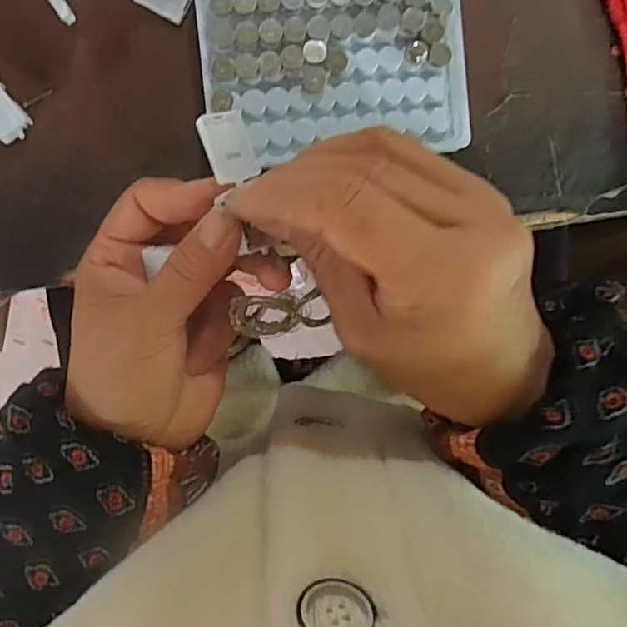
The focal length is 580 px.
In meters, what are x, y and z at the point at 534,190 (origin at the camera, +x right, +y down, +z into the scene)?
(0.119, -0.068, 0.321)

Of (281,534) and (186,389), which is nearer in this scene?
(281,534)

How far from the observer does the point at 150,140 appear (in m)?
0.28

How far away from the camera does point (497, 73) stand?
0.31m

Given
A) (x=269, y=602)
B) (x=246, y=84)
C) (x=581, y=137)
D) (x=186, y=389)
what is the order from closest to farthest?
(x=269, y=602) < (x=186, y=389) < (x=246, y=84) < (x=581, y=137)

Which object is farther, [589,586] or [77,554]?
[77,554]

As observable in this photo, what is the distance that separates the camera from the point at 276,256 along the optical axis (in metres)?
0.22

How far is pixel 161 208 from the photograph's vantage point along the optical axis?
22.7 centimetres

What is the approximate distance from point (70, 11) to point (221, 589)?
10.15 inches

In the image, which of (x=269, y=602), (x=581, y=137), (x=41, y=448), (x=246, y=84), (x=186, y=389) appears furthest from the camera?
(x=581, y=137)

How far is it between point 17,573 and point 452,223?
21.8cm

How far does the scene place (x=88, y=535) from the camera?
23.7 cm

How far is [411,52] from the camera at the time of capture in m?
0.28

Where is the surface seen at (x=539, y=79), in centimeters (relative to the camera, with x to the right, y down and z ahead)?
(12.0, -12.6, 31.2)

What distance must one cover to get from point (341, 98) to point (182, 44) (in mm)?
86

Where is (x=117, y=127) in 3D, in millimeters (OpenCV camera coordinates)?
(-99, -94, 277)

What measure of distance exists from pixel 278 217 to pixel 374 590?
12.3 cm

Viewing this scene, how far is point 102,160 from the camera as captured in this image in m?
0.28

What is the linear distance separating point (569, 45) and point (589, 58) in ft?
0.04

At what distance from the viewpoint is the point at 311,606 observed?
19.5cm

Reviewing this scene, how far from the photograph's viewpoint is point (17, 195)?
0.891 ft
